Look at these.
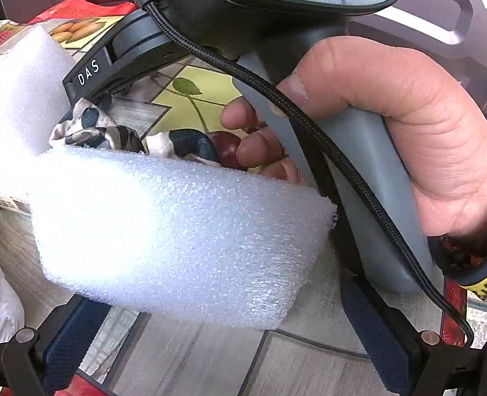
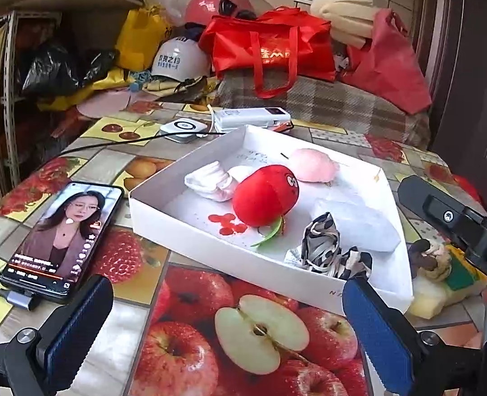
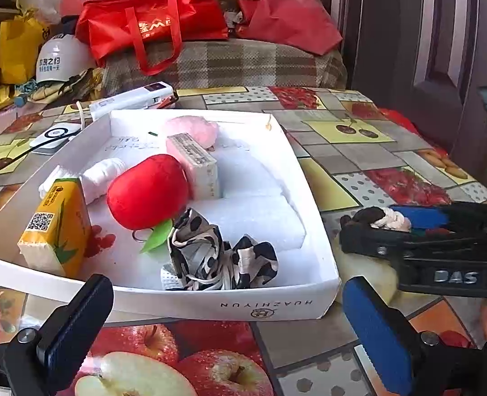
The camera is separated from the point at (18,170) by 29 cm.
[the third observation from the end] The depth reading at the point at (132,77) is 11 cm.
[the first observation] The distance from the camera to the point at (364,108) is 7 cm.
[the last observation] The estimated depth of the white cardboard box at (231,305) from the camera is 14 cm.
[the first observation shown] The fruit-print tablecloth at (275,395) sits 9 cm from the camera.
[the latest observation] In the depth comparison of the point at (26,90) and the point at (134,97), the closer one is the point at (134,97).
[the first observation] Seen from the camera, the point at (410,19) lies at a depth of 38 cm.
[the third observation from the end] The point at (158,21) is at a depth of 7 cm.
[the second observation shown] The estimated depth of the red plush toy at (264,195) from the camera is 24 cm.
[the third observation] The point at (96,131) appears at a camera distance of 33 cm.
